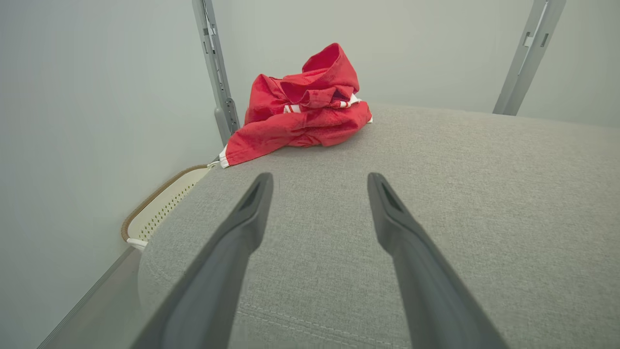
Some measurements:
From the camera, how far is the point at (203, 45)? Answer: Around 0.757 metres.
From the camera, how far is the point at (514, 289)? Answer: Around 0.202 metres.
From the camera, how far is the point at (361, 273)? Answer: Around 0.224 metres.
From the camera, how far is the point at (404, 220)? Answer: Around 0.080 metres.
From the camera, how far is the point at (444, 71)? Answer: Around 0.733 metres.
From the camera, how far is the point at (563, 78)? Answer: Around 0.656 metres.
What distance is the point at (568, 301) from the camera at? Answer: 0.190 metres from the camera.
How distant is the point at (444, 71) from the point at (203, 45)? Answer: Around 0.772 metres.
